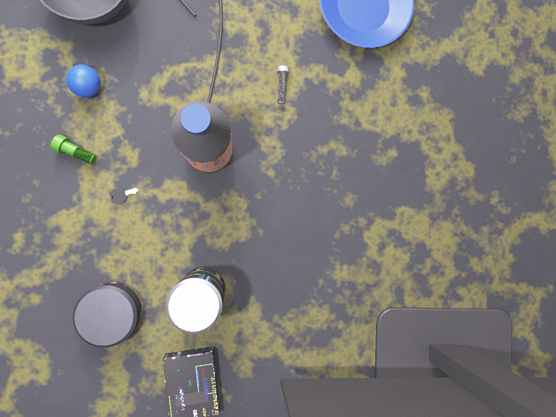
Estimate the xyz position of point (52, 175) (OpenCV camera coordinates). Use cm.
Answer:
(-32.5, -4.8, 57.4)

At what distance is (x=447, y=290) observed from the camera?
24.70 inches

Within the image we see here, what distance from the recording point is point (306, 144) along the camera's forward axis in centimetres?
61.2

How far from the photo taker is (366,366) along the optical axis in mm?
611

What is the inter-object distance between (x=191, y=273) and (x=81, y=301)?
0.525ft

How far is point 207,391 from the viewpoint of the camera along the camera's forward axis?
1.849 feet

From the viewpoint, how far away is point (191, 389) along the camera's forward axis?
561 mm

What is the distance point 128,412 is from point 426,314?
467mm

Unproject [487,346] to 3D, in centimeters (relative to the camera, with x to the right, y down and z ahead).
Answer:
(32.9, 21.6, 62.1)

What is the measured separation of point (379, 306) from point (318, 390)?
0.18m

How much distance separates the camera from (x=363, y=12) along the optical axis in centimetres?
62.3

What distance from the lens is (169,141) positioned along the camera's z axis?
1.941ft

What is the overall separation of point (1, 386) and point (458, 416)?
0.60m

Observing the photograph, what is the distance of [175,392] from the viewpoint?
559 millimetres

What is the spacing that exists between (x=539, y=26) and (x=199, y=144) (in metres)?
0.61

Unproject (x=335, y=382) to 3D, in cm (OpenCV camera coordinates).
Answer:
(7.5, 22.8, 51.9)

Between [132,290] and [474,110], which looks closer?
[132,290]

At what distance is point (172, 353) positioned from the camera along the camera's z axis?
22.82 inches

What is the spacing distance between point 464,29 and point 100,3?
56.7 cm
